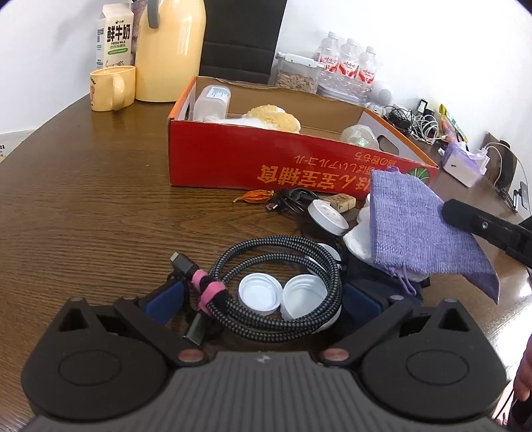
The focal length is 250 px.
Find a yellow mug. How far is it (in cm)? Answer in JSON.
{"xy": [111, 88], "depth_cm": 33.6}
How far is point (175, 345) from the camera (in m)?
0.064
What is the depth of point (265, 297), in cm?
15.7
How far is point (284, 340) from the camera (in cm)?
12.2
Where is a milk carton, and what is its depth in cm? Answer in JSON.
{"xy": [115, 40], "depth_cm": 36.6}
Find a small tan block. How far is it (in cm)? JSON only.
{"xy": [341, 199], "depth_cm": 25.4}
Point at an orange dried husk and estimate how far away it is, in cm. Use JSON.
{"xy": [254, 197], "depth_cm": 23.6}
